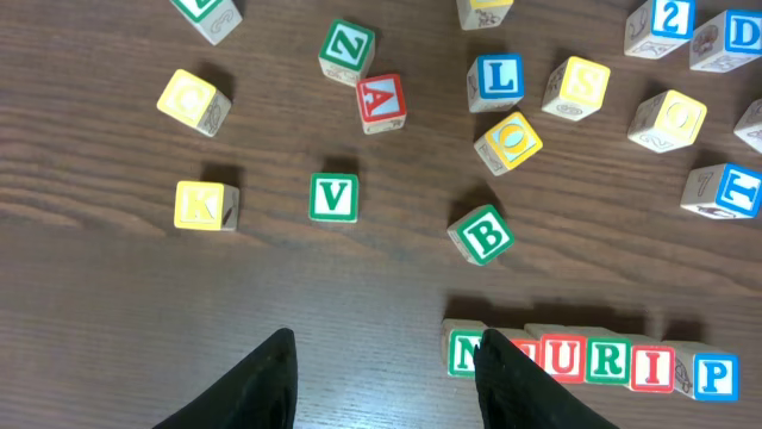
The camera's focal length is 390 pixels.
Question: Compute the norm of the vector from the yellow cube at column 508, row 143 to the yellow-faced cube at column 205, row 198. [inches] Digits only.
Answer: 7.9

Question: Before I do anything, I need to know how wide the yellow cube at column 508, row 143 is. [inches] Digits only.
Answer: 1.5

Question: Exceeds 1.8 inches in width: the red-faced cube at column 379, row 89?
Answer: nope

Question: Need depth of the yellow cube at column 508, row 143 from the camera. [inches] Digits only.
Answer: 10.0

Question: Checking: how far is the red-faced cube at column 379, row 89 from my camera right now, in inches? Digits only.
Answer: 10.0

